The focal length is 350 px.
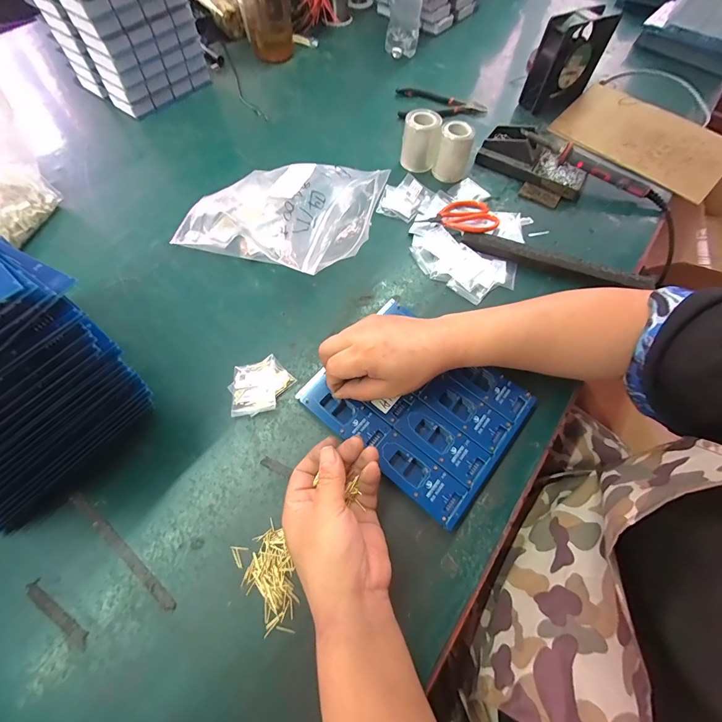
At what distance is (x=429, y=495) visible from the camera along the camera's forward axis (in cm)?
32.3

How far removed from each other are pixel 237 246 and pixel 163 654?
41.4 cm

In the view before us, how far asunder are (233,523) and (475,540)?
22.1 centimetres

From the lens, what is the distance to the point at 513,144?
0.53m

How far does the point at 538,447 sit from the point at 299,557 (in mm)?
257

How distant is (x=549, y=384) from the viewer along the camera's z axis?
376 millimetres

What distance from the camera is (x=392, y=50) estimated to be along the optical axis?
0.69 m

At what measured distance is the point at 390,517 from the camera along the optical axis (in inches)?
12.89

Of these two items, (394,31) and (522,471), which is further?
(394,31)

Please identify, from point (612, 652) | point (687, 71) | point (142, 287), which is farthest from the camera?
point (687, 71)

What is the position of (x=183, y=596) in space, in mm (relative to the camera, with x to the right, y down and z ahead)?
(-148, 198, 294)

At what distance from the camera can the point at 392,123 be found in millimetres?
588

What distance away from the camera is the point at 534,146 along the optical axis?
527mm

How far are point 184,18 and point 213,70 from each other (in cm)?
9.2

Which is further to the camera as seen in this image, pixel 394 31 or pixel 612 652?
pixel 394 31

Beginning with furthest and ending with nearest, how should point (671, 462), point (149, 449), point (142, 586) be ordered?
point (149, 449) → point (142, 586) → point (671, 462)

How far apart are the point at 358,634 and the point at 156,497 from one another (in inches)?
8.66

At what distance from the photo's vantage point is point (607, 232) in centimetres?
48.7

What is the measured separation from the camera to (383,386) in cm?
32.1

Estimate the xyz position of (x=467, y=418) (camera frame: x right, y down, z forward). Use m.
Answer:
(0.109, 0.059, 0.358)

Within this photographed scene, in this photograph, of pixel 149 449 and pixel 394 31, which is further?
pixel 394 31

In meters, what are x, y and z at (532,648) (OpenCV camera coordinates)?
(0.121, 0.202, 0.247)

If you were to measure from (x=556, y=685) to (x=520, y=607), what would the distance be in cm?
5.9
